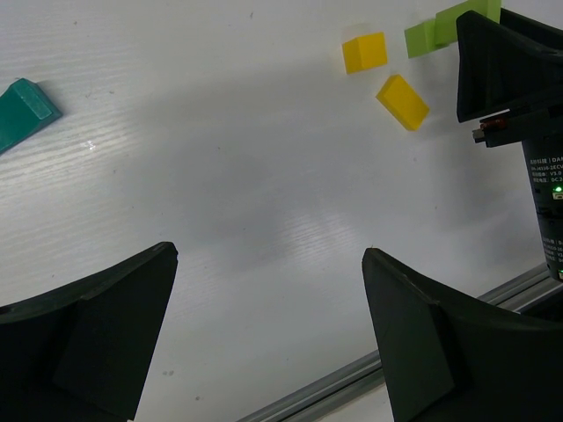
Does shifting the gripper rightward move it toward the yellow block seen at column 399, row 98?
[A] Yes [B] No
[A] Yes
Would translating the light green block seen at column 419, row 37 in the image's +x direction increase its horizontal distance from the gripper?
[A] No [B] Yes
[B] Yes
